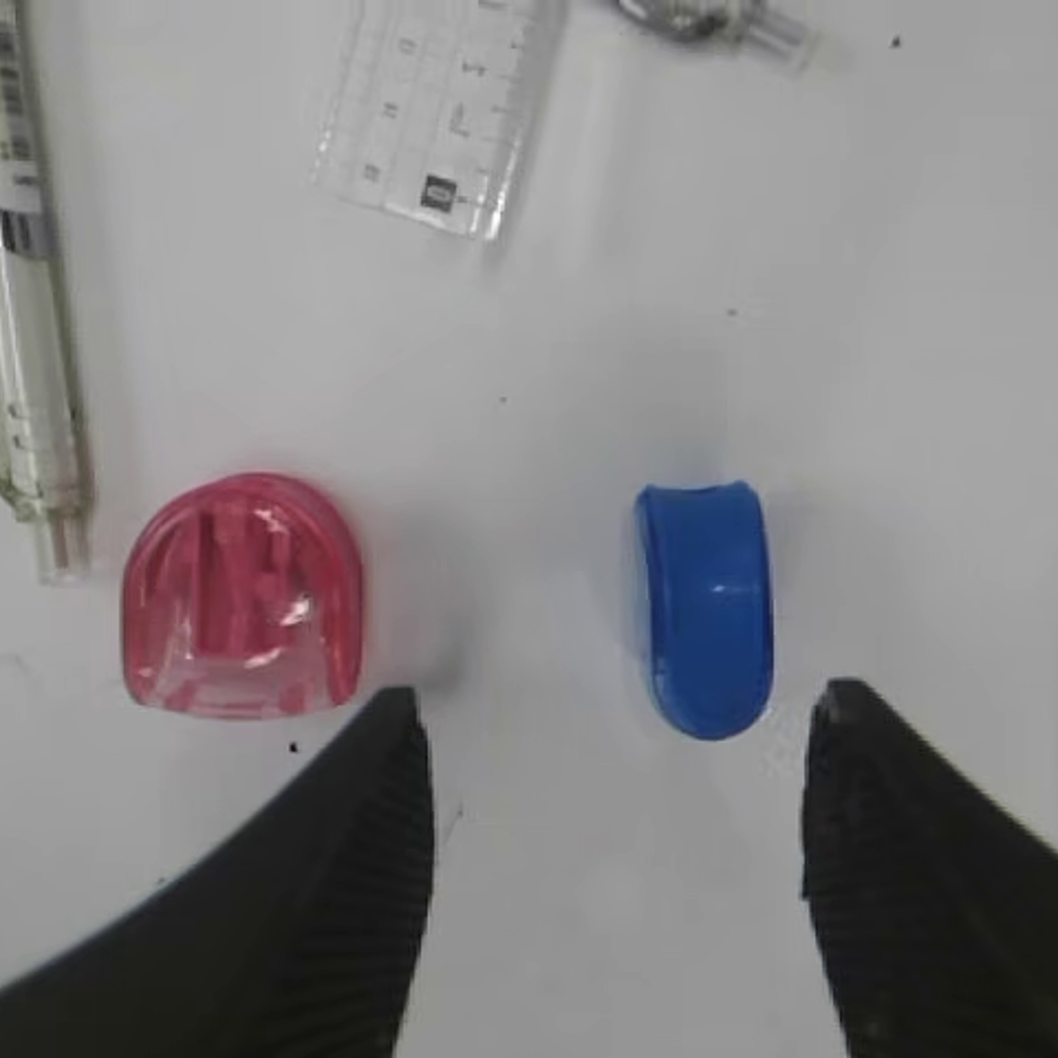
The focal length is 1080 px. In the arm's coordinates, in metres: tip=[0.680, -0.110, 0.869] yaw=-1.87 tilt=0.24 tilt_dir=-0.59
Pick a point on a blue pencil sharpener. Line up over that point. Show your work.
Blue pencil sharpener: pixel (706, 607)
Going straight down, the gripper lands at: (575, 546)
Error right in the image ≈ 0.018 m
Error up in the image ≈ -0.001 m
Image right, in the arm's axes = (cos(yaw), sin(yaw)) = (cos(-1.87), sin(-1.87)) = (-0.295, -0.956)
Image up, in the arm's axes = (-sin(yaw), cos(yaw)) = (0.956, -0.295)
Move = error right × image right + error up × image up = 0.018 × (-0.295, -0.956) + (-0.001) × (0.956, -0.295) = (-0.006, -0.017) m
Goal = tip + move = (0.680, -0.110) + (-0.006, -0.017) = (0.674, -0.127) m
Length of the move = √((-0.006)² + (-0.017)²) = 0.018 m
Lined up before the move (within 0.02 m)? 0.018 < 0.02, so yes
